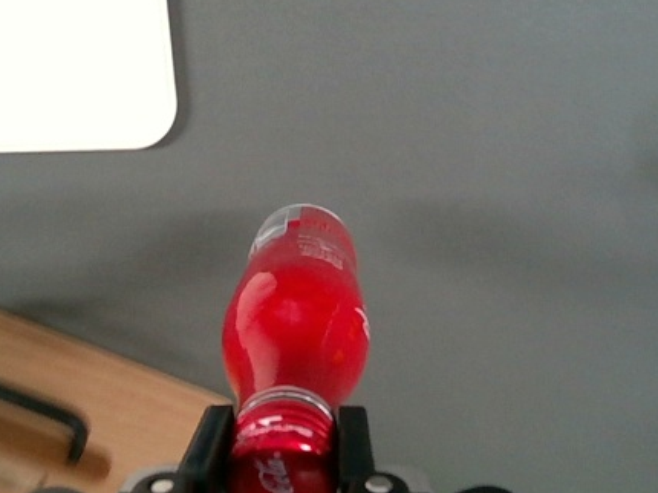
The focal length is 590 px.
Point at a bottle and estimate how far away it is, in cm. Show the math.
Pixel: (296, 328)
Edge pixels: (225, 367), (363, 367)
Span in the image = 363 - 225 = 138 px
Physical span ≈ 4.5 cm
Distance from the camera = focal length * physical span / span in the image = 590 * 4.5 / 138 = 19.2 cm
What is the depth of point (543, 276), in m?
0.486
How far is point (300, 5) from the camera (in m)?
0.414
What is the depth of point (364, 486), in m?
0.108
